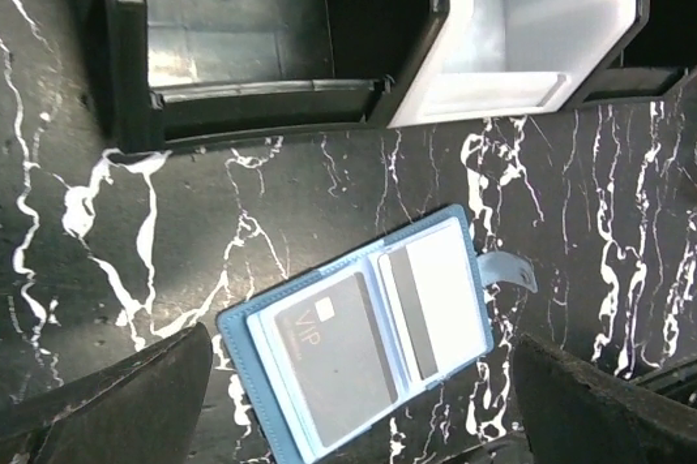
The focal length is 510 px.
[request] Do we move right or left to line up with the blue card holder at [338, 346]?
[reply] left
